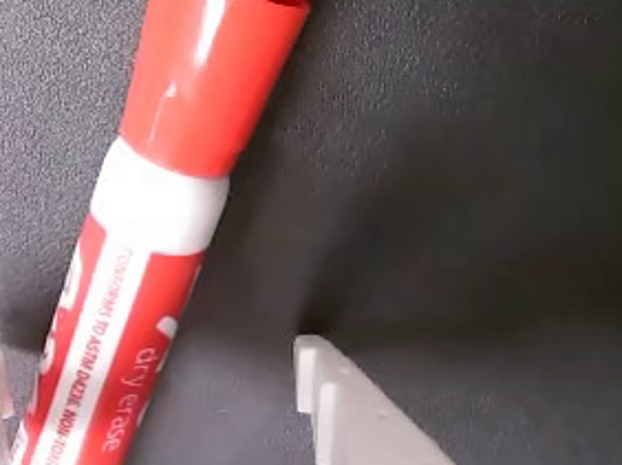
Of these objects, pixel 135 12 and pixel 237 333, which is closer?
pixel 135 12

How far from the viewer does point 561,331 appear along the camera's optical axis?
103mm

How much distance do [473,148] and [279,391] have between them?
0.055 meters

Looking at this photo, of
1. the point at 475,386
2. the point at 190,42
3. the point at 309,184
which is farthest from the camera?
the point at 475,386

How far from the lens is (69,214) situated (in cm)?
8.3

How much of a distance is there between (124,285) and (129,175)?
0.017 m

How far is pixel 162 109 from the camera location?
6.7cm

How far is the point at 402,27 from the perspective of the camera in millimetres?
77

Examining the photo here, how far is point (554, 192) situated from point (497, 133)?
0.014m

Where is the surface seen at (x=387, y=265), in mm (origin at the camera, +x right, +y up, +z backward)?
(12, -6, -94)

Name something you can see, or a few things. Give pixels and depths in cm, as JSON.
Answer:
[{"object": "red marker", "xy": [151, 287], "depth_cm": 7.7}]

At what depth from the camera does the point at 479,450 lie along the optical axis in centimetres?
11.5

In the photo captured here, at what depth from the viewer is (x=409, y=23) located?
7.7 centimetres

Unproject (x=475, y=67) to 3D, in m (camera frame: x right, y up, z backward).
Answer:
(0.023, 0.023, -0.080)

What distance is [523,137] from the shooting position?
0.086 m

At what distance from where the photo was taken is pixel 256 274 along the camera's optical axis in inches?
3.61

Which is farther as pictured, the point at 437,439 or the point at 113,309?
the point at 437,439

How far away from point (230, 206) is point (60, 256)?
0.099ft
